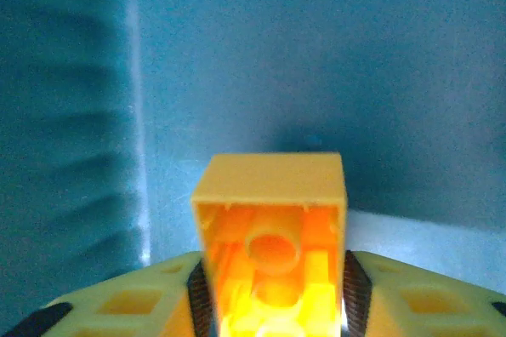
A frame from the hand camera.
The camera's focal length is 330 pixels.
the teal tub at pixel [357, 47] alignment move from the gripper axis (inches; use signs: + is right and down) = 0.9, -2.1
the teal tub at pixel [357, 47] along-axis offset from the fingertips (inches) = 1.4
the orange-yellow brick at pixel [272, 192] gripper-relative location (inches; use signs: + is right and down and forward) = -0.1, -1.2, -0.3
